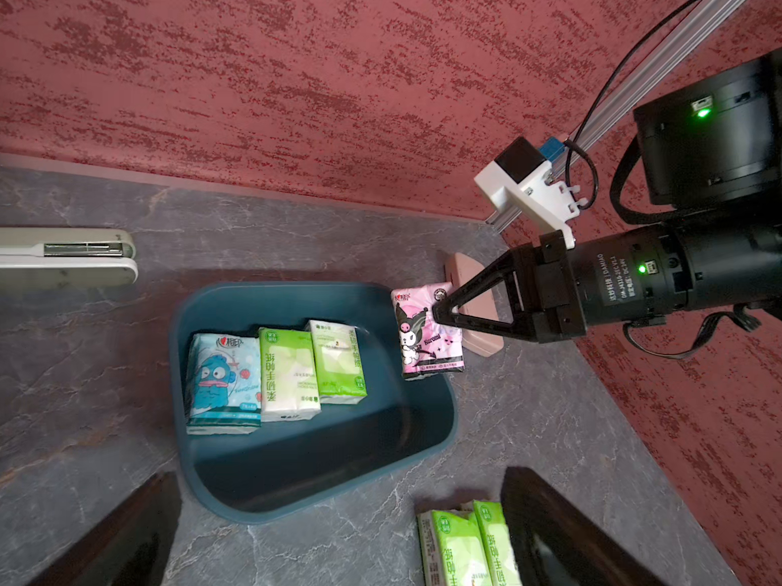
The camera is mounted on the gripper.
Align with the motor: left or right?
The motor lies to the gripper's right.
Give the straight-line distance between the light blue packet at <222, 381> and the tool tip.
Straight-line range from the fingertips to the light blue packet at <222, 381>: 19.1 centimetres.
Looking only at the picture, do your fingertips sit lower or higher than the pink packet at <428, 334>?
In the picture, the fingertips appear lower than the pink packet at <428, 334>.
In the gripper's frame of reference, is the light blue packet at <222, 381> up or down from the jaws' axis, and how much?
The gripper's vertical error to the light blue packet at <222, 381>, expressed in its own frame, is 8.6 centimetres down.
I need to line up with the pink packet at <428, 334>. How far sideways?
The left/right displacement of the pink packet at <428, 334> relative to the tool tip is 7.5 centimetres right.
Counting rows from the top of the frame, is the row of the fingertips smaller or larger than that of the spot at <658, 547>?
The row number is smaller for the fingertips.
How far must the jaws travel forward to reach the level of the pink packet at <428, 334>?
The approach-axis offset between the TCP and the pink packet at <428, 334> is 18.7 centimetres.
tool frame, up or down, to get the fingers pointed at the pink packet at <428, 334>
To aim directly at the pink packet at <428, 334>, the end effector must shift, in its own frame, down.
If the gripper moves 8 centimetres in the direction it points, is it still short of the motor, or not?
Yes.
